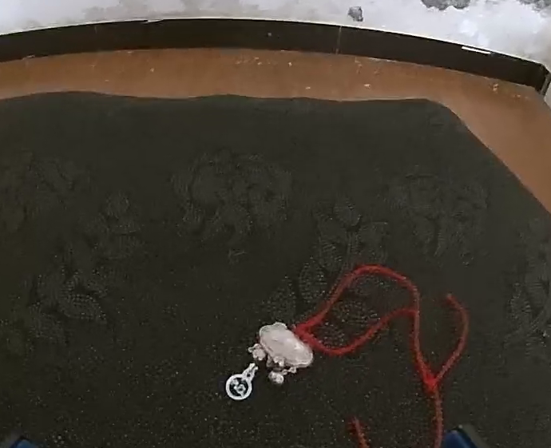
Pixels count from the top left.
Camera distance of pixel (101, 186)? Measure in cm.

Roughly 35.1 cm.

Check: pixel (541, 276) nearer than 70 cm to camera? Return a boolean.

True

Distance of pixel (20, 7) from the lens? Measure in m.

Roughly 1.380 m.

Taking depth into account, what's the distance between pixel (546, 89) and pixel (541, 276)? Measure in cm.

Roughly 163.9 cm.

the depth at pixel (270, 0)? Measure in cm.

Roughly 147.1 cm.

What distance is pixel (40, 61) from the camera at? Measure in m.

Roughly 1.487 m.

